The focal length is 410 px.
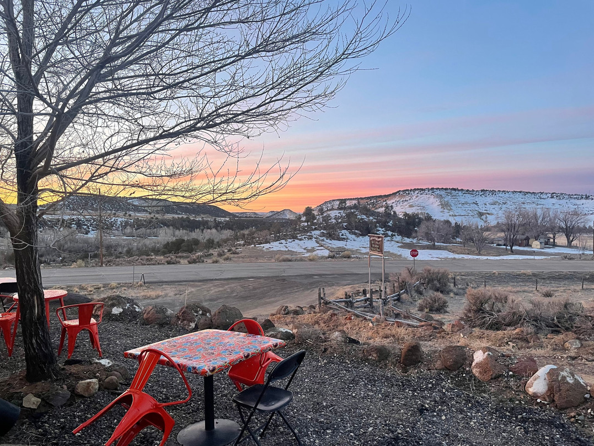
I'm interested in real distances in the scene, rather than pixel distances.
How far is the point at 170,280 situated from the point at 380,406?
17.5 meters

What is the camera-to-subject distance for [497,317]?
1133cm

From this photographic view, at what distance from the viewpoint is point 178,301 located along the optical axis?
50.6 feet

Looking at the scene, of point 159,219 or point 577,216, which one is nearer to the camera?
point 159,219

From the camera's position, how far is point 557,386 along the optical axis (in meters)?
4.17

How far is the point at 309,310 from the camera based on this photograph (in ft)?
46.6

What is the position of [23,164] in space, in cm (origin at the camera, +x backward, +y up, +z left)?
(-386, 55, 260)

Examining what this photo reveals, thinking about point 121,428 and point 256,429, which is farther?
point 256,429

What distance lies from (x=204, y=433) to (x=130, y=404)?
897 mm

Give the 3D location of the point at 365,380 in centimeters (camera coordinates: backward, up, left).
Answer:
(-500, -193, -85)

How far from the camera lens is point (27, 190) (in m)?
3.81

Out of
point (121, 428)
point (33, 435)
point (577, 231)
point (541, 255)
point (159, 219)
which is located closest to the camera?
point (121, 428)

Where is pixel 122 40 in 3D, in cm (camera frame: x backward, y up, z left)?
(-363, 163, 156)

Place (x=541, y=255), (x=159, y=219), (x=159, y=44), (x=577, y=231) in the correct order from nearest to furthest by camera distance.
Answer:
(x=159, y=44) < (x=159, y=219) < (x=541, y=255) < (x=577, y=231)

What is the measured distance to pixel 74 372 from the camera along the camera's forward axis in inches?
166

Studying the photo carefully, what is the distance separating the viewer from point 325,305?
15071mm

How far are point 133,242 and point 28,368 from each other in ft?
129

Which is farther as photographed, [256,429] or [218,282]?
[218,282]

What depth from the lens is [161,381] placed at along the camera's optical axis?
15.3 feet

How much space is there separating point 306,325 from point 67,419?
189 inches

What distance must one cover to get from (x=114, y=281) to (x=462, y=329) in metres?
15.5

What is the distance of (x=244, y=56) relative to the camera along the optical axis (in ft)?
13.2

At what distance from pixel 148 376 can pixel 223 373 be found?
239 centimetres
